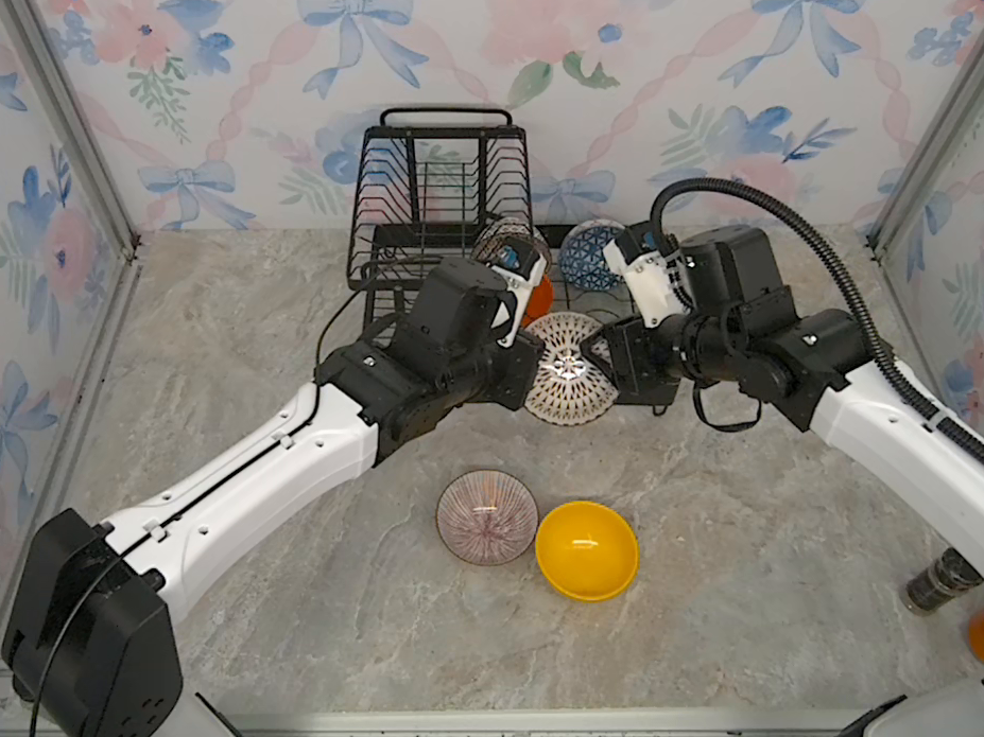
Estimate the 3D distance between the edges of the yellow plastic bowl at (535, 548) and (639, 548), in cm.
11.4
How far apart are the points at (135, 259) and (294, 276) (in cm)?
26.6
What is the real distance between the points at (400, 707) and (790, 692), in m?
0.402
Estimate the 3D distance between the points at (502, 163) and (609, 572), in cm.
49.2
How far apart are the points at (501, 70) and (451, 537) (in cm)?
60.3
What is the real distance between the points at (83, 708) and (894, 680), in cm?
78.6
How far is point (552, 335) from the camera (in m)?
0.816
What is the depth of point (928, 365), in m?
1.142
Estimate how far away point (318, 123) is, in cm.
110.6
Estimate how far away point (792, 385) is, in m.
0.559
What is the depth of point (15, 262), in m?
0.973
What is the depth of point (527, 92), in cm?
107.5
